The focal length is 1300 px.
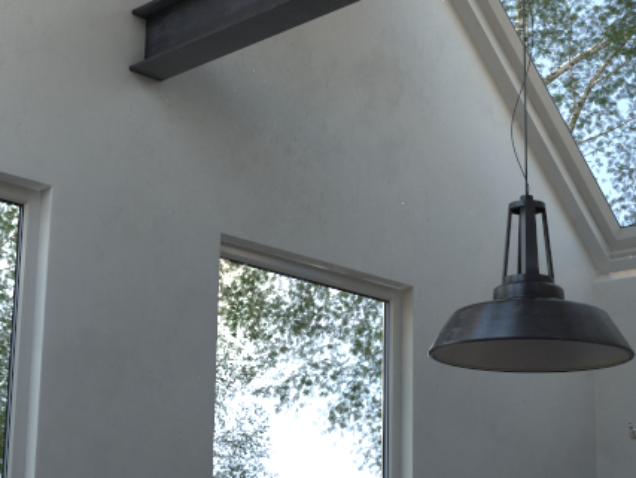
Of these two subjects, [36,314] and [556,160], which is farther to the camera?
[556,160]

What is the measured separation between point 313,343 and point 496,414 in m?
0.96

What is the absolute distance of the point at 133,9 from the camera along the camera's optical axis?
14.0 feet

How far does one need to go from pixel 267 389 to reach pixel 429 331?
0.84m

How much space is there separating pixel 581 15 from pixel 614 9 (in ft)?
0.42

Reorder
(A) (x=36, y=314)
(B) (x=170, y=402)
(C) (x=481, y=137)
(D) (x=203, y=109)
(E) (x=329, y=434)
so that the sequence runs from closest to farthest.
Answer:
(A) (x=36, y=314), (B) (x=170, y=402), (D) (x=203, y=109), (E) (x=329, y=434), (C) (x=481, y=137)

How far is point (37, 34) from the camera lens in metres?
3.94

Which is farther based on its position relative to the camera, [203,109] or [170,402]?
[203,109]

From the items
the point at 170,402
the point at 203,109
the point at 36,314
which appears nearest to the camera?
the point at 36,314

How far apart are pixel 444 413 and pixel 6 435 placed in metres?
1.93

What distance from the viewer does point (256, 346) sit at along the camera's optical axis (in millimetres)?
4515

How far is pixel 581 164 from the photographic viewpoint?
5.82m

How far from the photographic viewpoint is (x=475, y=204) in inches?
214

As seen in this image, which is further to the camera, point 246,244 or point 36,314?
point 246,244

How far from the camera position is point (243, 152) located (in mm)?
4518

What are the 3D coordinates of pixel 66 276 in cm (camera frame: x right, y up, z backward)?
(-75, -11, -387)

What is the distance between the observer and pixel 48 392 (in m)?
3.74

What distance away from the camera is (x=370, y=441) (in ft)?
15.9

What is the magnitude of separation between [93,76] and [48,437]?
1153mm

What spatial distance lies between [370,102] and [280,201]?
668 mm

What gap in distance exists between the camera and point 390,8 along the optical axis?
5251 millimetres

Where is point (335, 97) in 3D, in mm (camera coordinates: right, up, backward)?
(59, 514, -4922)

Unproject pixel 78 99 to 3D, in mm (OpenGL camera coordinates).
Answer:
(-733, 438, -4019)
